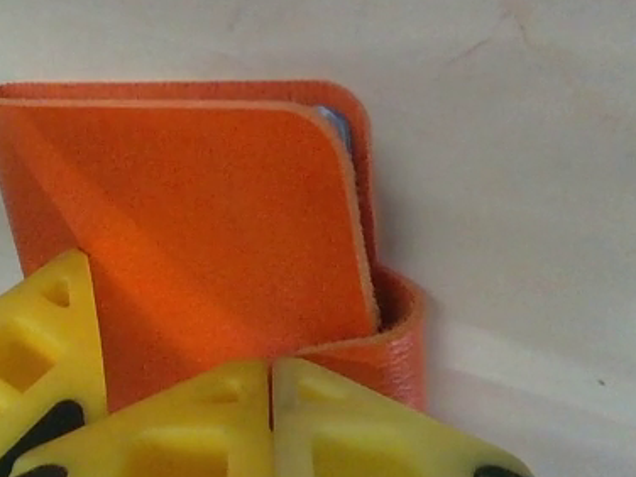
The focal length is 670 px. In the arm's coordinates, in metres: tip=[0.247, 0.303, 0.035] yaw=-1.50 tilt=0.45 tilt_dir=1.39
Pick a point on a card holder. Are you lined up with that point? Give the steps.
Card holder: pixel (197, 230)
Going straight down, the gripper lands at: (304, 341)
Offset right in the image: about -0.018 m
Offset up in the image: about 0.016 m
Image right, in the arm's axes = (cos(yaw), sin(yaw)) = (cos(-1.50), sin(-1.50)) = (0.071, -0.997)
Image up, in the arm's axes = (-sin(yaw), cos(yaw)) = (0.997, 0.071)
Move = offset right * image right + offset up * image up = -0.018 * (0.071, -0.997) + 0.016 * (0.997, 0.071) = (0.015, 0.019) m
Goal = tip + move = (0.247, 0.303) + (0.015, 0.019) = (0.262, 0.322) m
Distance to move = sqrt(0.015^2 + 0.019^2) = 0.024 m
Lined up (within 0.02 m)? 0.024 >= 0.02, so no
